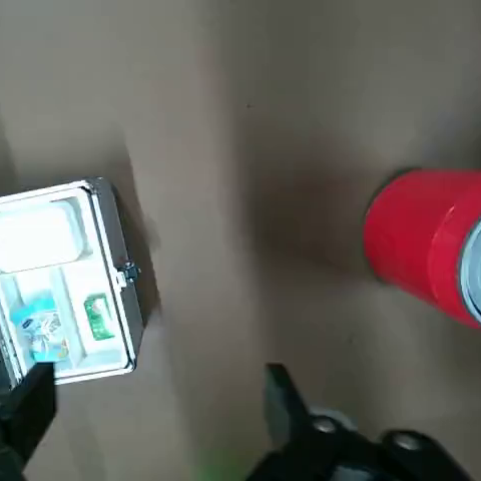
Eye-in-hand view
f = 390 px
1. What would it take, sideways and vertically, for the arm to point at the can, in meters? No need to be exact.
right by 0.29; up by 0.04
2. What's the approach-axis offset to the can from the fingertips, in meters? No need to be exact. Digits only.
0.30
